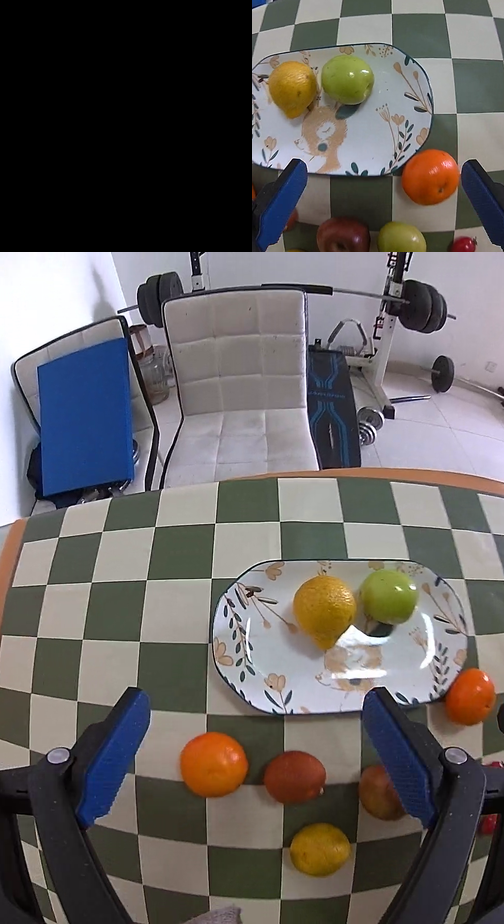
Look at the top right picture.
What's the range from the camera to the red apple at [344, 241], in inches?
approx. 7.0 in
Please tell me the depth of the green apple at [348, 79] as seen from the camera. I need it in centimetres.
approx. 21.4 cm
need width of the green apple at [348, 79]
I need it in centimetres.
approx. 5.9 cm
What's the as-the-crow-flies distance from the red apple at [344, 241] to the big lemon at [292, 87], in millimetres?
approx. 175 mm
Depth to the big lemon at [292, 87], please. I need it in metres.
approx. 0.213 m
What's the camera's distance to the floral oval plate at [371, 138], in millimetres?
approx. 243 mm
